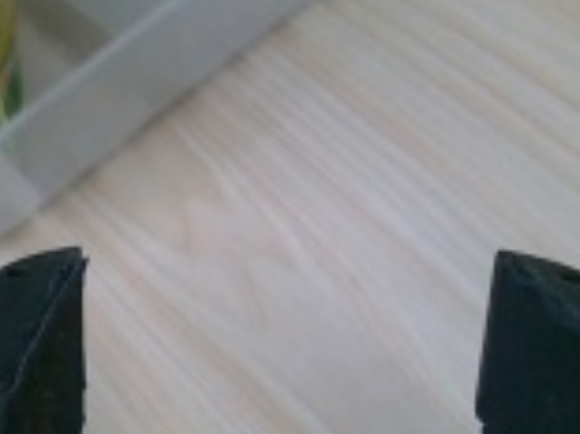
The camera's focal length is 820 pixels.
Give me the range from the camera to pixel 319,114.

About 12.0 inches

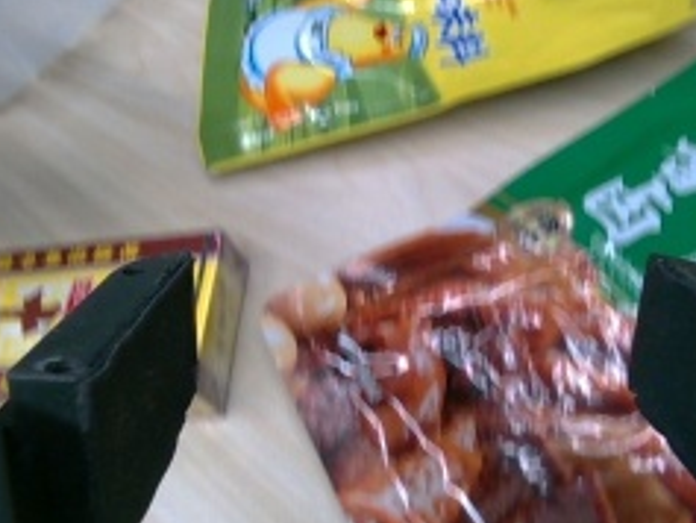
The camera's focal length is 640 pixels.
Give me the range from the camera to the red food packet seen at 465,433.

About 6.9 inches

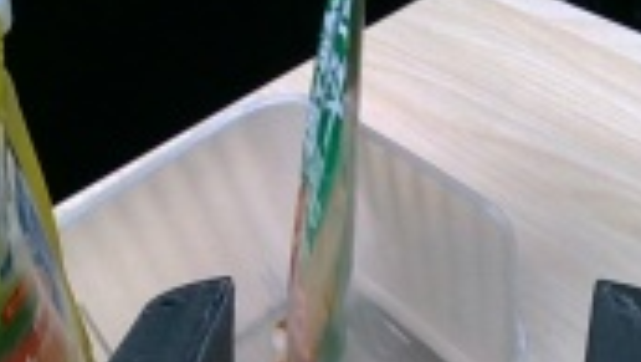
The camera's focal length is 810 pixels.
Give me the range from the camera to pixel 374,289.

About 13.8 inches

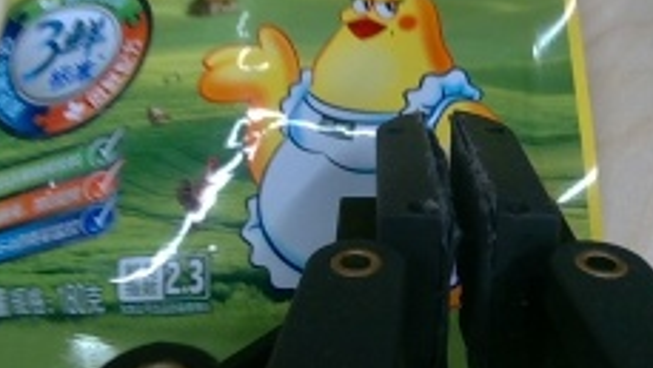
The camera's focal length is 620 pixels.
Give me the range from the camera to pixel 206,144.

About 5.0 inches

